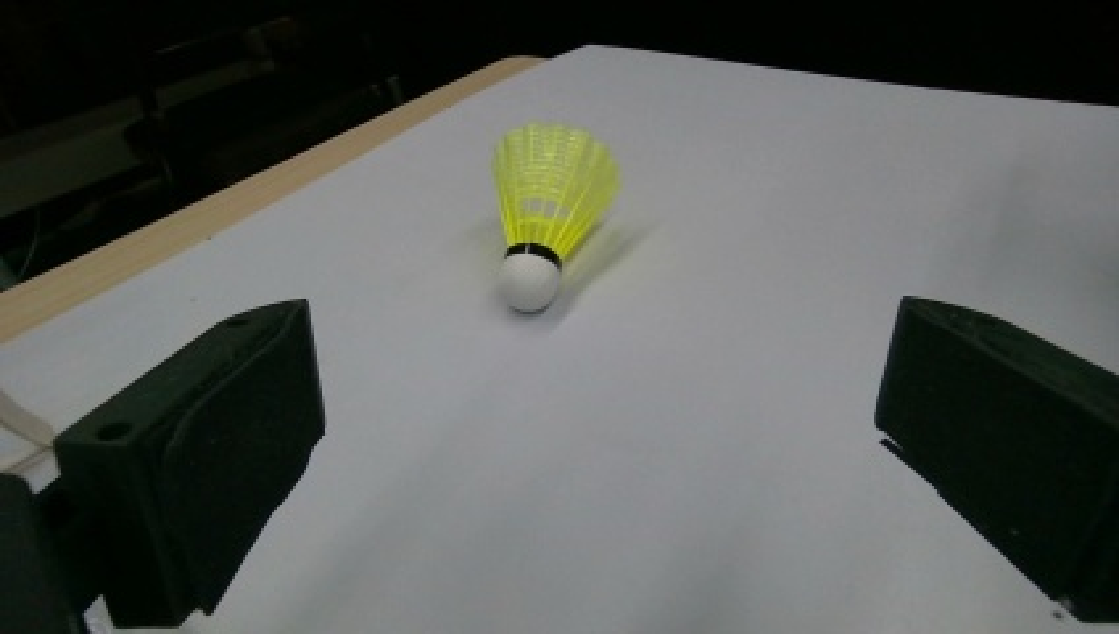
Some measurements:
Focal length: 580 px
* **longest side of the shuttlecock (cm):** 7.5
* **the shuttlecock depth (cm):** 25.7
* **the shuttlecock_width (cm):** 4.7
